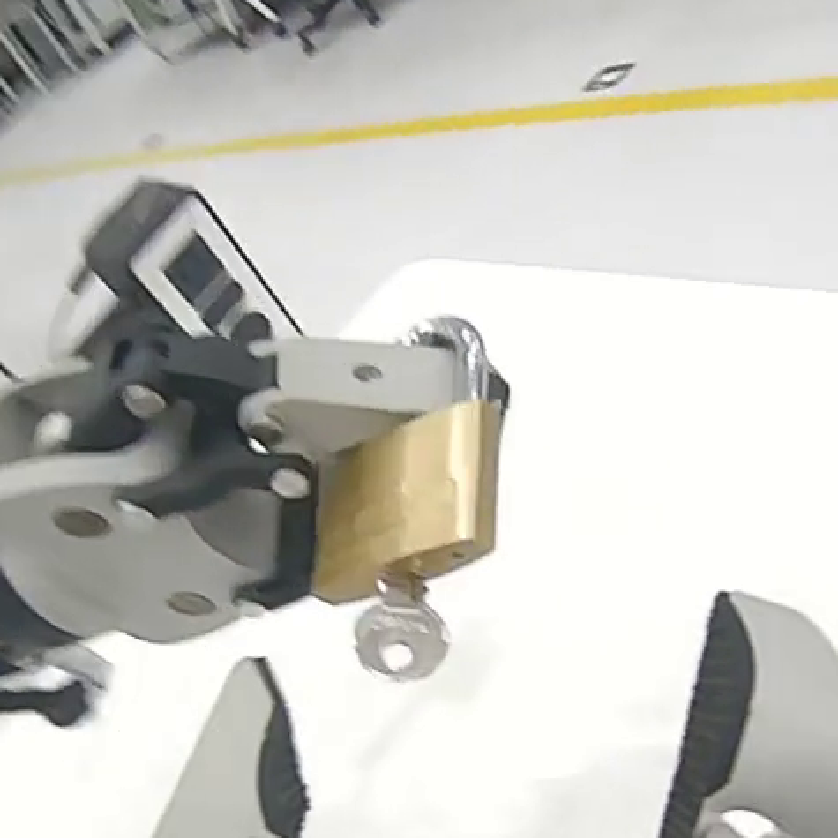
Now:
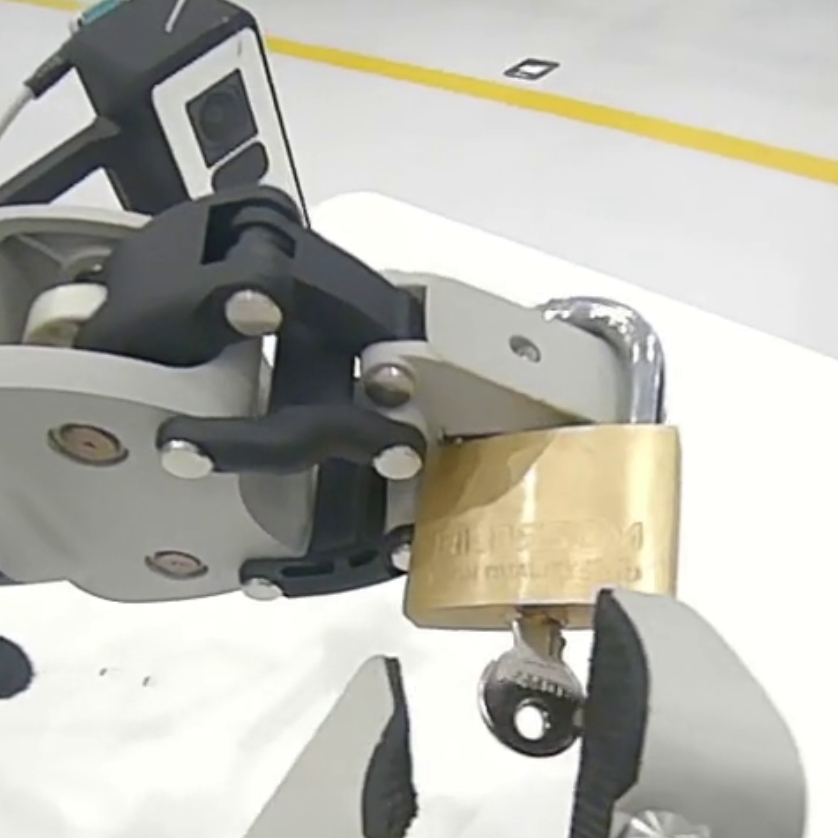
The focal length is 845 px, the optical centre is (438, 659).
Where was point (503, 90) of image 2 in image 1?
[585, 106]
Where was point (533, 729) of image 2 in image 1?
moved
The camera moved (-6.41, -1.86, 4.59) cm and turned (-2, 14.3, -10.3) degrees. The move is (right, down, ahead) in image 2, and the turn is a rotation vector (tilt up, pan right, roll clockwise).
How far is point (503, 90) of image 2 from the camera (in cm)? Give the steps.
In image 1: (585, 106)
Lens distortion: too large to triangulate
Estimated depth ~ 226.2 cm
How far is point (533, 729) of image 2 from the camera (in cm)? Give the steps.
In image 1: it moved, so can't triangulate
Estimated depth ~ 15.0 cm
